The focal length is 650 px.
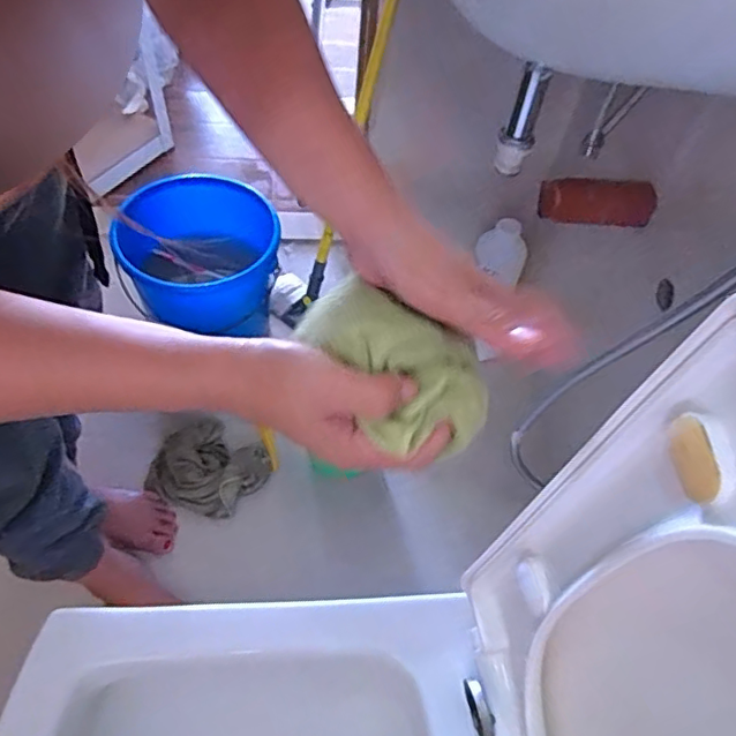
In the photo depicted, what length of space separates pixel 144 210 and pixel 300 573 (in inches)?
25.89

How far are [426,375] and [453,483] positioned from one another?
733 mm

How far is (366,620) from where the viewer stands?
58.9cm

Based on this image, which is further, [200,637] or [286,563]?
[286,563]

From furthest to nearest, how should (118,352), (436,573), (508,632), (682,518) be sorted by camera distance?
(436,573)
(508,632)
(118,352)
(682,518)

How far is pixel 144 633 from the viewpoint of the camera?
56.6 centimetres

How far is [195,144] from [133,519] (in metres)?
1.001

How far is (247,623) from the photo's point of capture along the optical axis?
58.9cm

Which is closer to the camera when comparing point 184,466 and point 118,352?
point 118,352

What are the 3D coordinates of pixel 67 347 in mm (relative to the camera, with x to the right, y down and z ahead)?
(-157, -11, 340)

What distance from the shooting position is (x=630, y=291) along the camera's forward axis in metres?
0.822

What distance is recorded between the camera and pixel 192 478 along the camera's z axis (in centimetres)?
102.6

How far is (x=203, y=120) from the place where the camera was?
1622 millimetres

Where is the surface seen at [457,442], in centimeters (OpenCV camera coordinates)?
(4.7, 3.9, 34.1)

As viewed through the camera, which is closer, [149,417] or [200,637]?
[200,637]

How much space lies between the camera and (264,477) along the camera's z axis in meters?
1.054

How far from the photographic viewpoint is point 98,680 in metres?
0.546

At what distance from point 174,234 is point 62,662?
76.3cm

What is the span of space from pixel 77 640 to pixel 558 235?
753mm

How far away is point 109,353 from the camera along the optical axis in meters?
0.344

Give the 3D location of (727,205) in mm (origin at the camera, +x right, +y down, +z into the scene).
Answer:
(373, -168, 676)

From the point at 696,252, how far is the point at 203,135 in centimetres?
125.0

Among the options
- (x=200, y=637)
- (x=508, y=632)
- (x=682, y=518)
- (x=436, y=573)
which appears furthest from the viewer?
(x=436, y=573)
